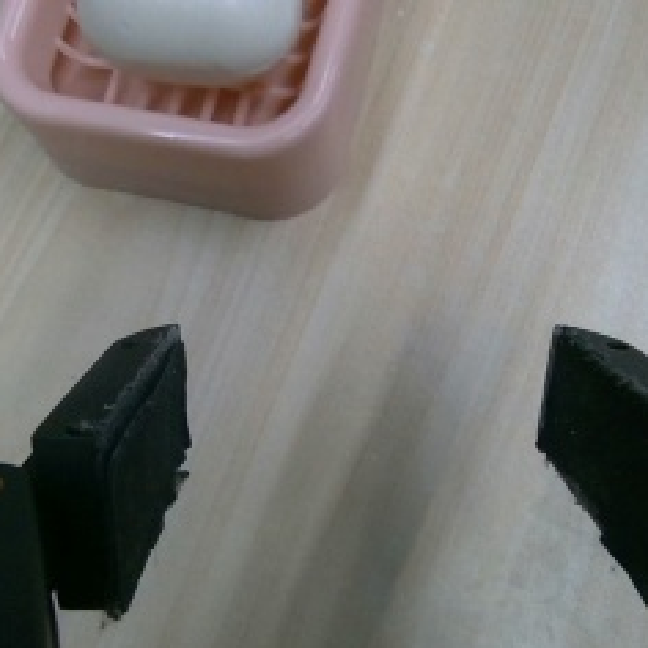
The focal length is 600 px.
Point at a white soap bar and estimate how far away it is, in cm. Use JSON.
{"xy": [190, 42], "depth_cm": 12.7}
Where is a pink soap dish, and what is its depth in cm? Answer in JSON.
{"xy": [237, 149], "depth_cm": 13.0}
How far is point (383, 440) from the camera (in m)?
0.147
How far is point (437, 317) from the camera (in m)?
0.152
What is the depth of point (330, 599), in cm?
14.1
